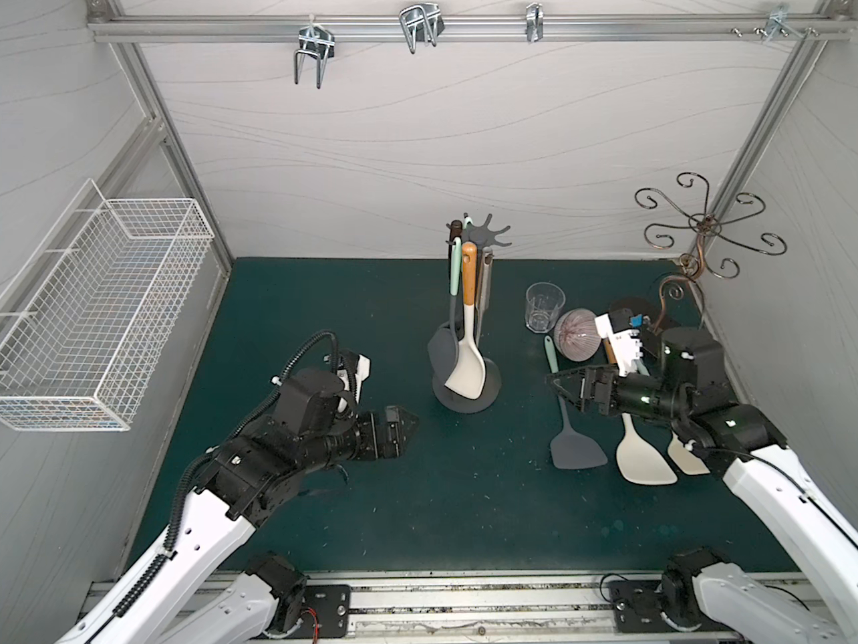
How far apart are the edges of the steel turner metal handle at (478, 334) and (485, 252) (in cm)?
17.5
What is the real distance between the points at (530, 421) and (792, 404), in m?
0.432
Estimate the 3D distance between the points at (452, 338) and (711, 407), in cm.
41.7
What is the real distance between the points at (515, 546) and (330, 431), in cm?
43.4
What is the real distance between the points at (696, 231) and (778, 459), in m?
0.464
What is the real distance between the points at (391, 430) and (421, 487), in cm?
28.3
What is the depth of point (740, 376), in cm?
108.2
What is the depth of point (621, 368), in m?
0.663
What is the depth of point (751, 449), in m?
0.519
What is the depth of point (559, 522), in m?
0.848
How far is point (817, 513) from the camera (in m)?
0.466
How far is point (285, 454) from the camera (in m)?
0.537
